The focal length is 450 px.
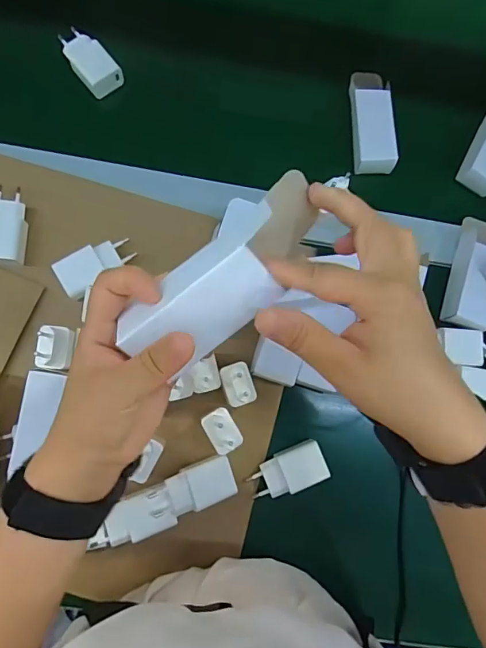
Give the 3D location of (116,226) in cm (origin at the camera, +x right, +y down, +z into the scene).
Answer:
(-15.0, -11.6, 53.1)

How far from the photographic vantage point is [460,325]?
485 millimetres

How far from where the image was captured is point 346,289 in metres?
0.220

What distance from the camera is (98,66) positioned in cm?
49.4

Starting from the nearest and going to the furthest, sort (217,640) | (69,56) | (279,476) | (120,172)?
(217,640), (279,476), (69,56), (120,172)

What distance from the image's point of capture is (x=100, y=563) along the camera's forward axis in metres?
0.413

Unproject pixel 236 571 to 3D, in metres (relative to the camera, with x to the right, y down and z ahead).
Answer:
(-0.005, 0.201, 0.362)

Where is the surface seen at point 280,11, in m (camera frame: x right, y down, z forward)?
(0.049, -0.404, 0.579)

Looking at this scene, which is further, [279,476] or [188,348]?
[279,476]

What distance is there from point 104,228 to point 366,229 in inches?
14.54

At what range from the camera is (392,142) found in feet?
1.665

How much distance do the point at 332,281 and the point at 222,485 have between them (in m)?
0.274

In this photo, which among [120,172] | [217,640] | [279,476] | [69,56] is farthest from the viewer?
[120,172]

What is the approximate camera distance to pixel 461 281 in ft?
1.599

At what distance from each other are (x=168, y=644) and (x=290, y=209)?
0.238m

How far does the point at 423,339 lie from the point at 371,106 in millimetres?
407

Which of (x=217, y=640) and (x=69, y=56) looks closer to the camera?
(x=217, y=640)

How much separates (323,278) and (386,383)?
2.31 inches

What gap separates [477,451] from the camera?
21.5cm

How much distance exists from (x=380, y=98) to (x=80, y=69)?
1.114ft

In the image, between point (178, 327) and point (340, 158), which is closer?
point (178, 327)

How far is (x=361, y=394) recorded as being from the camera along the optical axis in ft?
0.707

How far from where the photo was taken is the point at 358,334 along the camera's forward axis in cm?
22.0
